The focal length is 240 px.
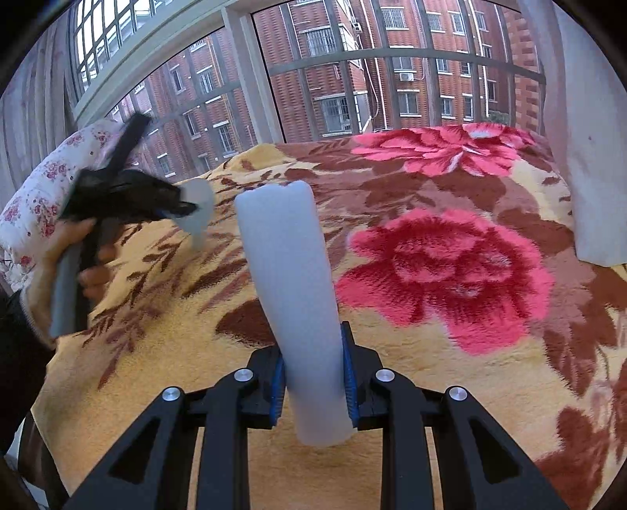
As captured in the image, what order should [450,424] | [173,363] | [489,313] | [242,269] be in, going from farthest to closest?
[242,269]
[173,363]
[489,313]
[450,424]

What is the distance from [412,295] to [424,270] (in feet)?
0.095

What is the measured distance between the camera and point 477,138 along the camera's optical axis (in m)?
0.336

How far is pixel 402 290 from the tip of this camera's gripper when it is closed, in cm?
8.5

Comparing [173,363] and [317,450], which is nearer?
[317,450]

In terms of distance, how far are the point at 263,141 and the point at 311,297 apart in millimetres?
514

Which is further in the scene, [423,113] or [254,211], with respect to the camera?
[423,113]

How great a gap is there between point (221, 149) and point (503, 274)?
77.0 cm

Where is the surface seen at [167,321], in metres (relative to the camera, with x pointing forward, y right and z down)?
(0.210, -0.152, 0.050)

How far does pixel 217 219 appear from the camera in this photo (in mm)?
328

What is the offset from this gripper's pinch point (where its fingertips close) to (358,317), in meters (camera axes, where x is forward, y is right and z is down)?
(0.042, 0.030, -0.004)

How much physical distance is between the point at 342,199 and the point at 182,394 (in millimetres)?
281

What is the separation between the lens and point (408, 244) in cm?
21.0

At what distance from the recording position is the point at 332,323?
94 millimetres

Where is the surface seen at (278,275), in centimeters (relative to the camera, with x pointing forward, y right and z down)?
(8.4, -1.3, 0.1)

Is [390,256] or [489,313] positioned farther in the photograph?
[390,256]

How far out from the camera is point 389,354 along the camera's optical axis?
0.145 metres

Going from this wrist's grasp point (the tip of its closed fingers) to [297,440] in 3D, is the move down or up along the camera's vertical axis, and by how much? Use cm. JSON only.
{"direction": "down", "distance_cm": 6.0}

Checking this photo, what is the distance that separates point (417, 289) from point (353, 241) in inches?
3.19

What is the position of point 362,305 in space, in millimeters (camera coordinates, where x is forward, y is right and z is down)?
(179, 35, 25)

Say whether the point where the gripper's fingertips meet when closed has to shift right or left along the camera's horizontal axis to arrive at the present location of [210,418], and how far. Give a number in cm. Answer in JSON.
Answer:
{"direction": "left", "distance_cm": 3.1}

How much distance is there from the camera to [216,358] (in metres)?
0.171

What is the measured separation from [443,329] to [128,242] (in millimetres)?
513

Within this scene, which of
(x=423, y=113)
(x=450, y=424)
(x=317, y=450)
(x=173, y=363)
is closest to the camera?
(x=450, y=424)

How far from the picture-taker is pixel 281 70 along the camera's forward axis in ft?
1.473

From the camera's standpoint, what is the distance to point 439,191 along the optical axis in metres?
0.268

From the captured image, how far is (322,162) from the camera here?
40.5 cm
